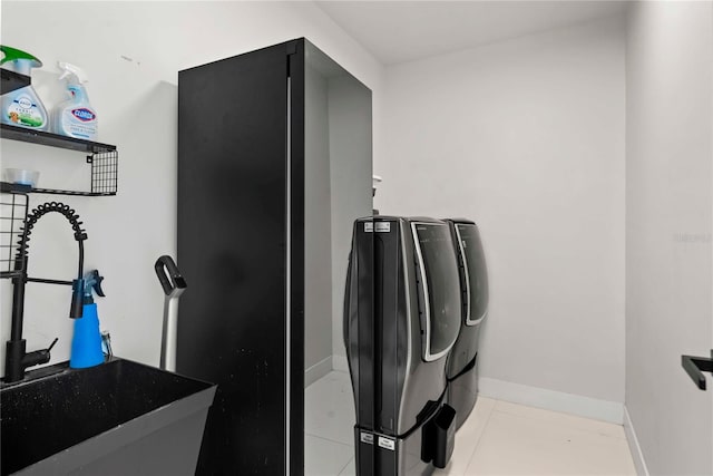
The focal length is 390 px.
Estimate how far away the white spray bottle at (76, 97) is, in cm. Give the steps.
Edges: (79, 67), (70, 137)
True size ≈ 22.1 cm
Size in pixels = √((79 − 70)² + (137 − 67)²) = 71 px
Depth = focal length × true size ÷ size in pixels = 390 × 22.1 ÷ 71 = 121.4 cm
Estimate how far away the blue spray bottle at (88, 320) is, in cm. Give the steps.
Edges: (87, 271), (87, 368)
True size ≈ 30.6 cm
Size in pixels = 368 − 271 = 97 px
Depth = focal length × true size ÷ size in pixels = 390 × 30.6 ÷ 97 = 123.0 cm
